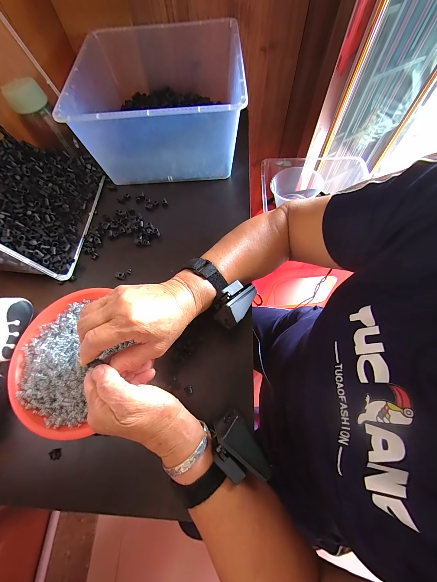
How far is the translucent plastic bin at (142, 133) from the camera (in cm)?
47.5
